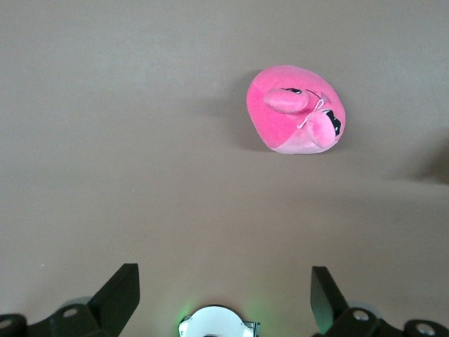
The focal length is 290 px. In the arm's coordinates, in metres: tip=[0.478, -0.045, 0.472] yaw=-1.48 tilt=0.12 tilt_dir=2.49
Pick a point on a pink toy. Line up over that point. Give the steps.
Pink toy: at (296, 109)
Spot straight below the gripper: (256, 165)
Offset right in the image ≈ 0.064 m
Offset up in the image ≈ 0.105 m
Image right, in the arm's axes = (cos(yaw), sin(yaw)) = (cos(-1.48), sin(-1.48)) = (0.091, -0.996)
Image up, in the arm's axes = (-sin(yaw), cos(yaw)) = (0.996, 0.091)
Move = offset right × image right + offset up × image up = 0.064 × (0.091, -0.996) + 0.105 × (0.996, 0.091) = (0.110, -0.054) m
Goal = tip + move = (0.478, -0.045) + (0.110, -0.054) = (0.588, -0.099) m
Length of the move = √(0.110² + (-0.054)²) = 0.123 m
Lined up to begin with (within 0.02 m)? 0.123 ≥ 0.02, so no
